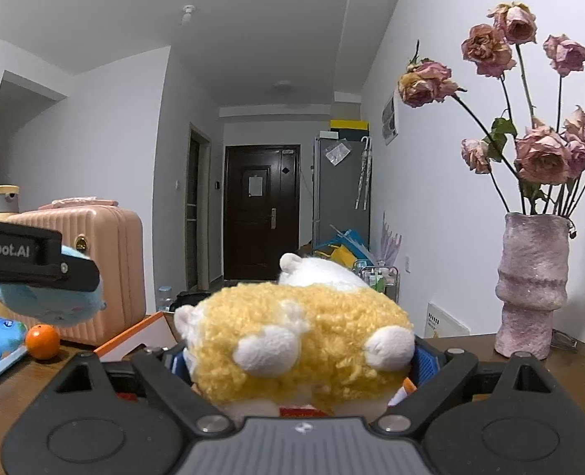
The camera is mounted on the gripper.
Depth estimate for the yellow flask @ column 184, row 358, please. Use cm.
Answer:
I'd need a view that shows the yellow flask, and this one doesn't.
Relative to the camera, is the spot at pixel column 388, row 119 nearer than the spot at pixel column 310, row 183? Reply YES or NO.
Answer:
YES
